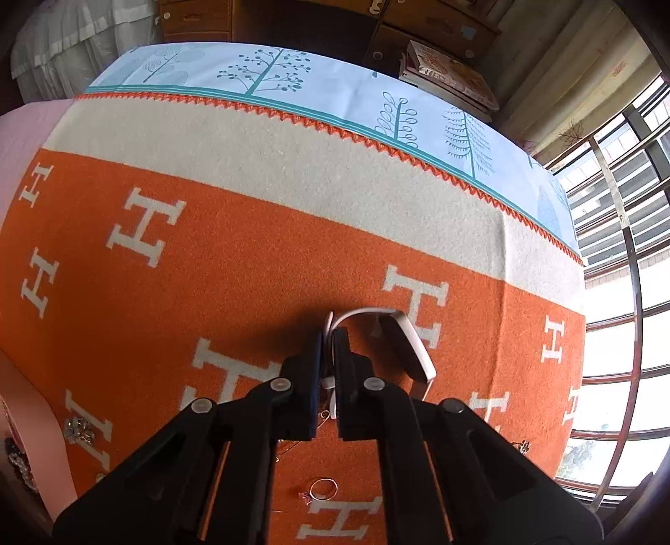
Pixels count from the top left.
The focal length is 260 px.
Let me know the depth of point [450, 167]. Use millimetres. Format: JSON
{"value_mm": 194}
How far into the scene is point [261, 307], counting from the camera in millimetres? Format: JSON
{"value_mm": 131}
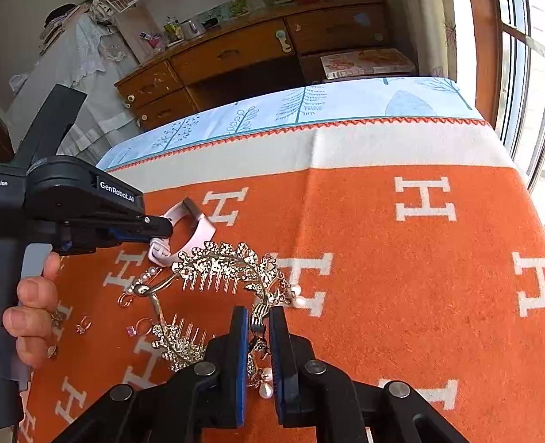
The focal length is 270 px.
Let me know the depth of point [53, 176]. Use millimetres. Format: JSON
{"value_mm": 101}
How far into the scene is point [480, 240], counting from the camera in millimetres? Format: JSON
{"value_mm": 143}
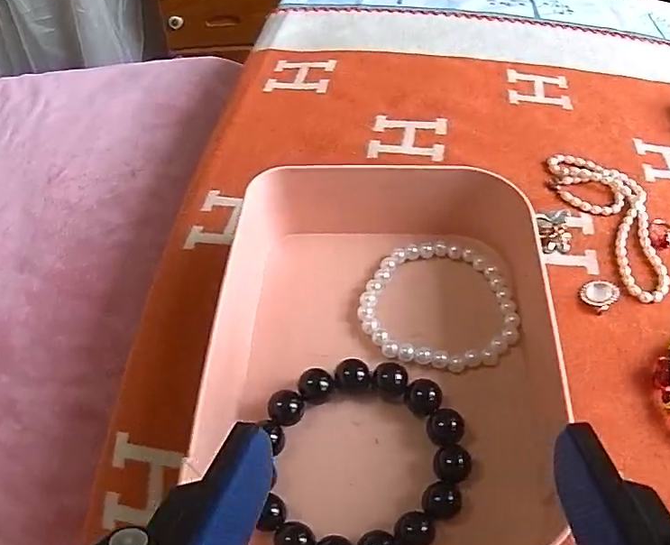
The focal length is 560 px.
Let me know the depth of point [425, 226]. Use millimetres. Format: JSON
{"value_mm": 278}
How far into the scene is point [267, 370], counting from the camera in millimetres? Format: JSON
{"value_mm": 243}
